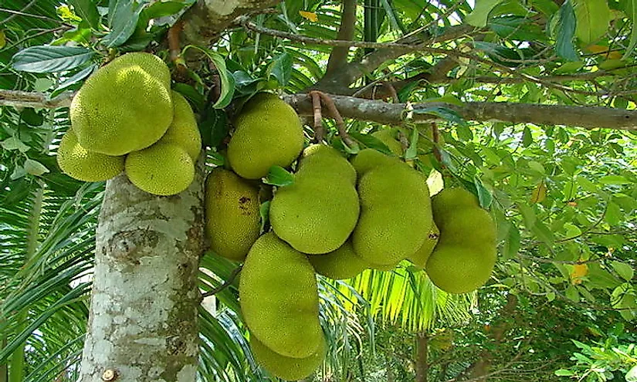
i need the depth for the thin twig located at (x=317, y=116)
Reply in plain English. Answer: That's 3.08 metres.
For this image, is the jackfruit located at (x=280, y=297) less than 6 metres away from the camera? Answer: yes
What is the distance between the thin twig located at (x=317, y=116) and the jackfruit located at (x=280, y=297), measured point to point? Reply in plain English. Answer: Straight line: 0.64 metres.
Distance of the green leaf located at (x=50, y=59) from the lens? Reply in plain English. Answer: About 2.72 metres.
